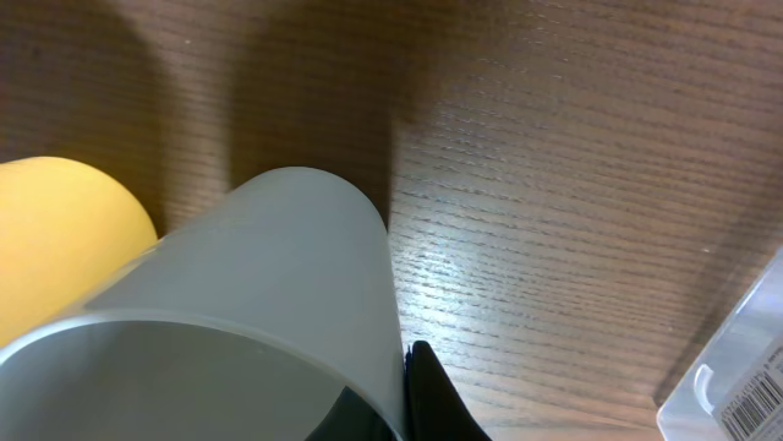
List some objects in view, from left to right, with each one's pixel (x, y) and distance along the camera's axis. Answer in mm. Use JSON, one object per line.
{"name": "yellow cup", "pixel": [66, 226], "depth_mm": 110}
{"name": "clear plastic container", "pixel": [755, 325], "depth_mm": 139}

